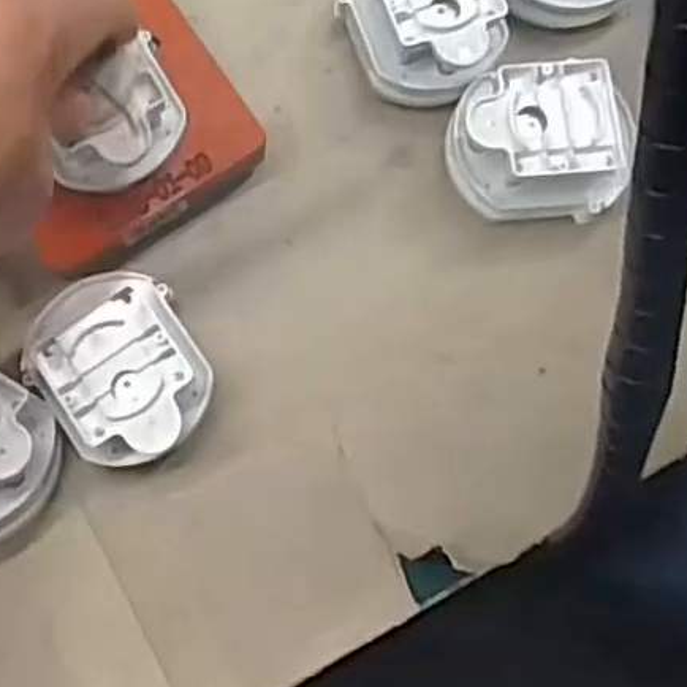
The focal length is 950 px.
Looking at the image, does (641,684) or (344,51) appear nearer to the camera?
(641,684)

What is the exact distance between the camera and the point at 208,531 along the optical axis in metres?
0.377

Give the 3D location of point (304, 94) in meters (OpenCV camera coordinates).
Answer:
(-0.016, -0.108, 0.404)

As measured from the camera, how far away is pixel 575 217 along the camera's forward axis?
1.285 feet

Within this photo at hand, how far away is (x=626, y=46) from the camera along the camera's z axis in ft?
1.365

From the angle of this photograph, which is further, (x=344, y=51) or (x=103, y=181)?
(x=344, y=51)

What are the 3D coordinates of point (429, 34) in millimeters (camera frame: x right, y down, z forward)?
(33, -118, 359)

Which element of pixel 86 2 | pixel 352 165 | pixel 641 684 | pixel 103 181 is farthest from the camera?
pixel 352 165

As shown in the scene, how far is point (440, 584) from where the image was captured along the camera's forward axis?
1.250 feet

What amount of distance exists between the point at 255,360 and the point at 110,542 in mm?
89

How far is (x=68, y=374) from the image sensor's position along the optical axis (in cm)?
33.2

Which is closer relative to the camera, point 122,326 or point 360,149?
point 122,326

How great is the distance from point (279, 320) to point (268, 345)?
1.1 cm

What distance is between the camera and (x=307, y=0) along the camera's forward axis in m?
0.409

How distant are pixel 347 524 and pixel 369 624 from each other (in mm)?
36

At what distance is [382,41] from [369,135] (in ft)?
0.133

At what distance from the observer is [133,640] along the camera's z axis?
36.8 cm

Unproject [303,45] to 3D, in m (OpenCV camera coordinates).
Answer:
(-0.017, -0.130, 0.407)

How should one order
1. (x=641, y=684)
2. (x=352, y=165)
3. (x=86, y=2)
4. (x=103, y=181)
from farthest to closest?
(x=352, y=165)
(x=103, y=181)
(x=641, y=684)
(x=86, y=2)

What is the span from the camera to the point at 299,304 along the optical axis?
39.2 centimetres

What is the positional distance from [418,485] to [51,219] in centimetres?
17.6

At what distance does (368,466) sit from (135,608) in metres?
0.104

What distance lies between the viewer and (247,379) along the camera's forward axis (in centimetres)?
38.5
